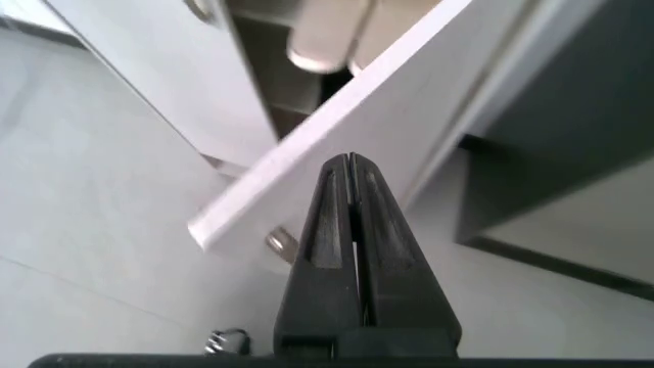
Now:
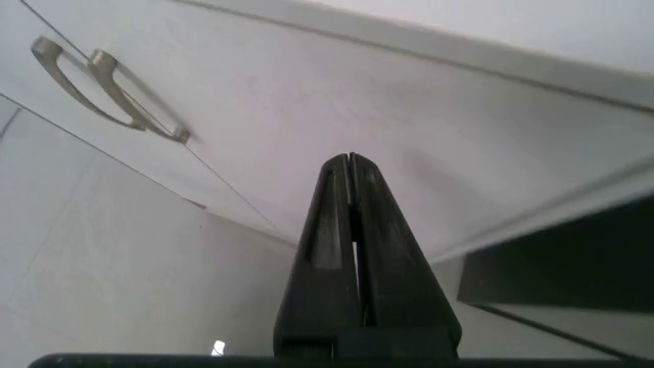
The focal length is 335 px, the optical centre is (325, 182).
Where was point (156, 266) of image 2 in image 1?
[169, 221]
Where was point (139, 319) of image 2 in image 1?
[154, 270]
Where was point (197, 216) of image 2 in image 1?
[207, 175]
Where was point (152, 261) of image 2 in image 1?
[165, 217]
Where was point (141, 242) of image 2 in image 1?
[153, 200]
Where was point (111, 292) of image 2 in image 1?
[126, 247]
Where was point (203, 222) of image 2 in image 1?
[213, 180]
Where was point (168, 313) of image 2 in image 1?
[181, 264]
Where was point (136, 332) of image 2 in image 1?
[151, 282]
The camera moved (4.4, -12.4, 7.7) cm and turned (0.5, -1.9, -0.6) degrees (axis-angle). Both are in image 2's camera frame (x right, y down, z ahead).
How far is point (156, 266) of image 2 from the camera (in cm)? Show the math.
Same point in image 1: (169, 221)
Lens distortion: small
With the camera's turn undone = (169, 221) rotated by (-0.5, 1.9, 0.6) degrees = (182, 222)
Shift in y = 222 - 266 = -44 px
Pixels from centre = 222 - 182 = 40 px
Depth = (focal length × move down - pixels from centre × move ahead) / shift = (335 × (-12.4) - 40 × 7.7) / (-44) = (-4154 - 308) / (-44) = -4462 / (-44) = 101.4 cm
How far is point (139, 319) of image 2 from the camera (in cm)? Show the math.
Same point in image 1: (154, 270)
Lens distortion: small
With the camera's turn undone = (154, 270) rotated by (-0.5, 1.9, 0.6) degrees = (166, 270)
Shift in y = 270 - 319 = -49 px
Pixels from centre = 270 - 182 = 88 px
Depth = (focal length × move down - pixels from centre × move ahead) / shift = (335 × (-12.4) - 88 × 7.7) / (-49) = (-4154 - 677.6) / (-49) = -4831.6 / (-49) = 98.6 cm
